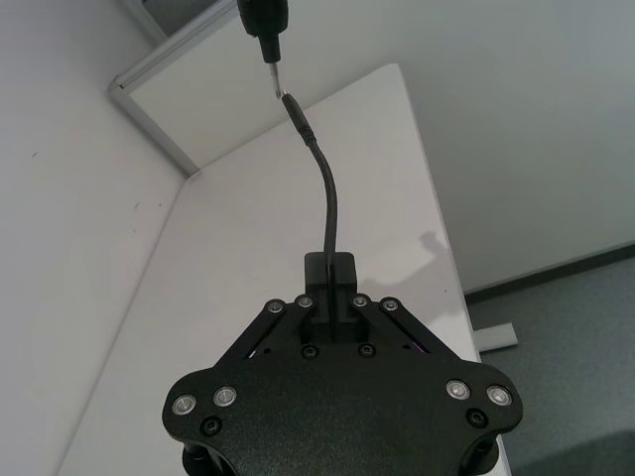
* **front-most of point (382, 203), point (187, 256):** Point (382, 203).
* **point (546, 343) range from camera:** 114.4 cm.
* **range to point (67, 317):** 60.9 cm.
